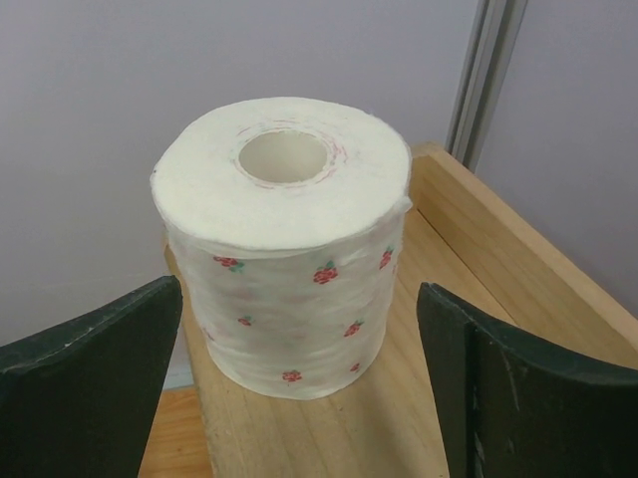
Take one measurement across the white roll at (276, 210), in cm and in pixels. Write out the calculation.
Physical size ≈ 14.9 cm
Edge pixels: (242, 385), (299, 98)
Apparent size = √((299 − 242)² + (385 − 98)²) = 293 px
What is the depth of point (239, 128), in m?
0.192
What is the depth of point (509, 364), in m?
0.078
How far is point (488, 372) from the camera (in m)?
0.087
